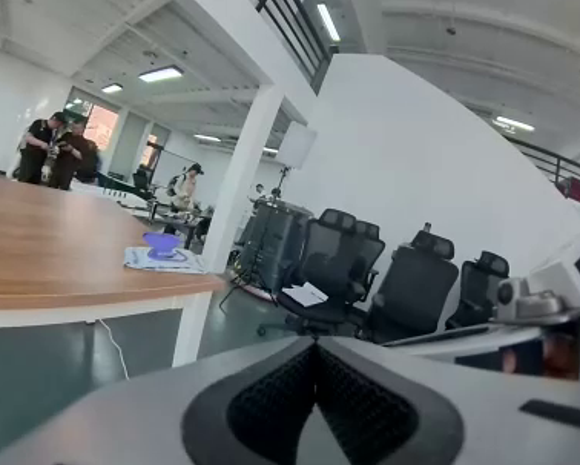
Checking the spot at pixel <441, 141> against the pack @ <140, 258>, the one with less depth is the pack @ <140, 258>.
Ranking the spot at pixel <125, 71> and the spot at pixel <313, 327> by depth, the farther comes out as the spot at pixel <125, 71>.
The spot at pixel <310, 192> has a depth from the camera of 3.09 metres.
